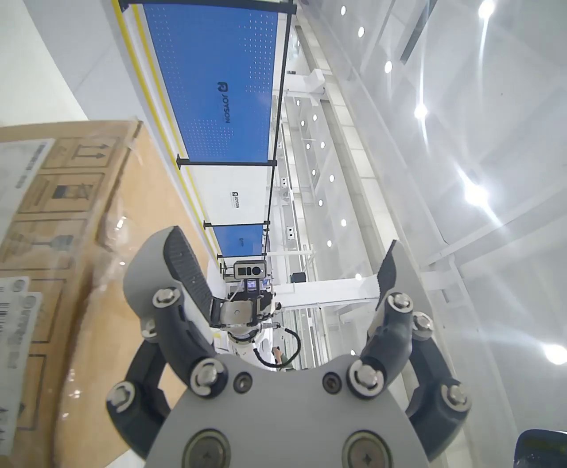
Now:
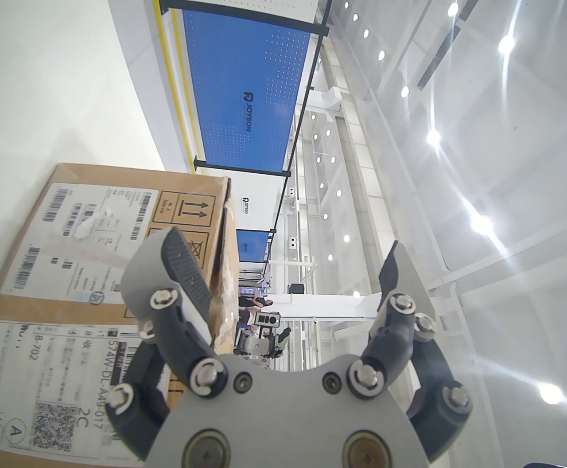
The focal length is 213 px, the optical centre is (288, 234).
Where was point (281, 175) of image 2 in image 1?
[267, 165]
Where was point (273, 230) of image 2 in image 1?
[267, 222]
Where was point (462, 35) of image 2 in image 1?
[441, 3]
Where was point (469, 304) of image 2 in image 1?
[469, 274]
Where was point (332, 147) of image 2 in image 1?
[320, 132]
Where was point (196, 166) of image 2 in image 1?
[179, 165]
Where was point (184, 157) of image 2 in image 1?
[165, 157]
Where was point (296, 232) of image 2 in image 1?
[292, 222]
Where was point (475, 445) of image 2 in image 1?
[487, 412]
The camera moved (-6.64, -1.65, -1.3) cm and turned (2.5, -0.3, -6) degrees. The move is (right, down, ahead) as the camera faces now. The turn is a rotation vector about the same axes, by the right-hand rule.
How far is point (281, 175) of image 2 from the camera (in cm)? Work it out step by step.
Same point in image 1: (267, 165)
Lens distortion: small
With the camera's turn undone = (267, 165) rotated by (-2.5, 0.3, 6) degrees = (275, 173)
Parallax in x = 275 − 281 = -6 px, too small to triangulate
Depth ≈ 259.7 cm
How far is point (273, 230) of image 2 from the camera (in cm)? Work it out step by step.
Same point in image 1: (267, 222)
Lens distortion: small
With the camera's turn undone = (267, 222) rotated by (-2.5, 0.3, 6) degrees = (269, 229)
Parallax in x = 269 − 273 = -4 px, too small to triangulate
Depth ≈ 361.3 cm
